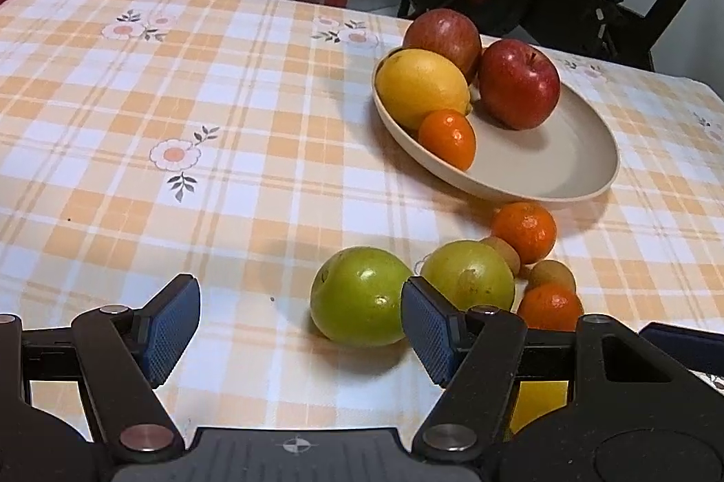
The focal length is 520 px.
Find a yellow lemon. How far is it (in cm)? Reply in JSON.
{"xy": [421, 86], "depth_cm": 31.9}
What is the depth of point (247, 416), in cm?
19.3
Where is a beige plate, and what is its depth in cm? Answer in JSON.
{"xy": [575, 166], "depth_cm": 34.5}
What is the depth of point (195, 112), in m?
0.345
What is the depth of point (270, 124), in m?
0.345
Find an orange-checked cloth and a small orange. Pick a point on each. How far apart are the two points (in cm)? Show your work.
Orange-checked cloth: pixel (68, 146), depth ≈ 30.3 cm
Small orange: pixel (446, 138), depth ≈ 30.0 cm
Gap across the image ≈ 23.4 cm
Depth gap = 30.3 - 30.0 = 0.3 cm
Total distance = √(gap across the image² + depth gap²) = √(23.4² + 0.3²) = 23.4 cm
